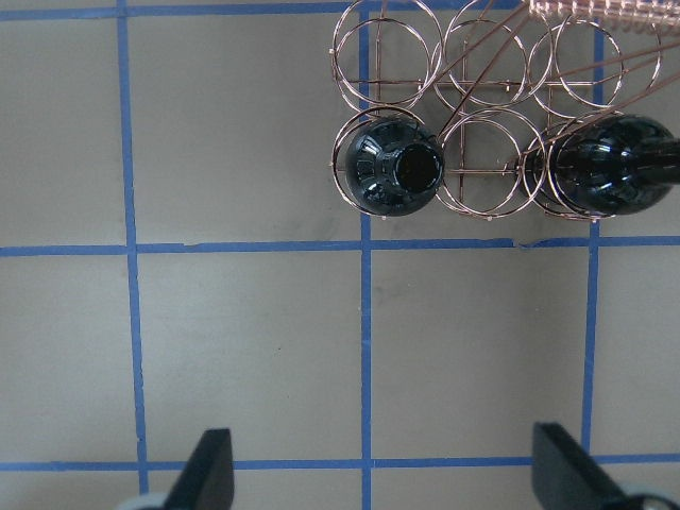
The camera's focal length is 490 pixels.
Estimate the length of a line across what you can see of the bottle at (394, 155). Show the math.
True span ≈ 7.0 cm
Opposite edges: (394, 115), (394, 215)
Span in the image = 215 − 115 = 100 px
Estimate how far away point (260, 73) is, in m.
0.489
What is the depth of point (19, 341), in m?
0.518
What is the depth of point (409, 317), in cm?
51.4
